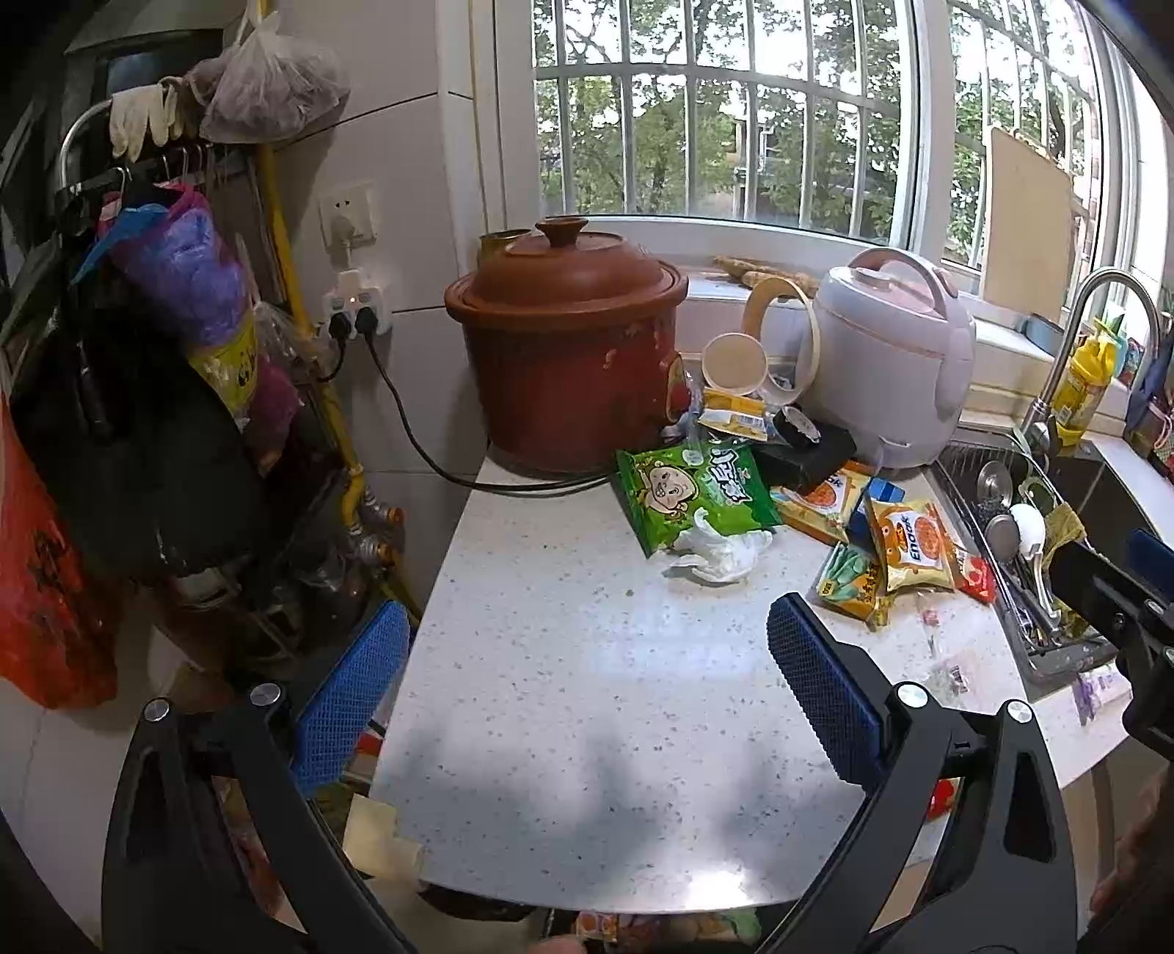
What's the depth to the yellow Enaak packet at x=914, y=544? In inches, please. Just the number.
12.4
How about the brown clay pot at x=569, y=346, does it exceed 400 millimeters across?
no
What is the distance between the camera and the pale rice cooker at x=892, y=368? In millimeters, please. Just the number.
351
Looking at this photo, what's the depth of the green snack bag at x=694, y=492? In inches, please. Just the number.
15.1
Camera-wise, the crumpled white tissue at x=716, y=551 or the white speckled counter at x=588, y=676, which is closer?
white speckled counter
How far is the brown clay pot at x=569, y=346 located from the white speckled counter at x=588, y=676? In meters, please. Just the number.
0.253
